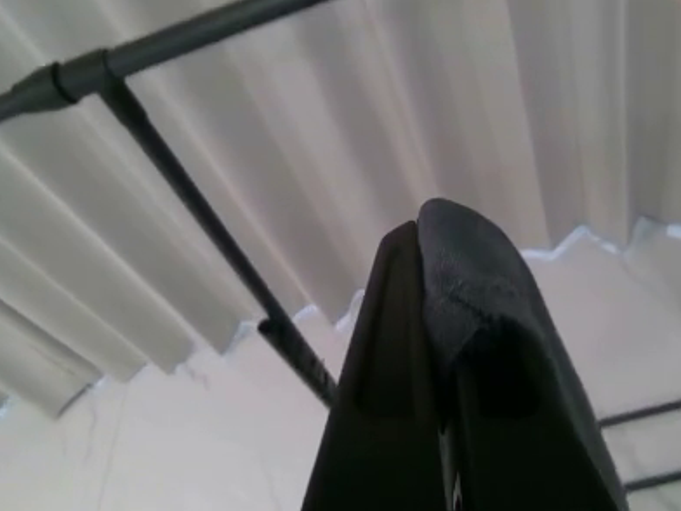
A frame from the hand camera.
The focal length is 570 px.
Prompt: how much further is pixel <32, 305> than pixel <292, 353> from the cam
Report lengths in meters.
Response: 0.73 metres

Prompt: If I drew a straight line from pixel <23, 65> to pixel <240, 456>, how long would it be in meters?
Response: 1.02 metres

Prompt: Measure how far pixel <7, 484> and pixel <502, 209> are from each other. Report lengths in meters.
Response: 1.62 metres

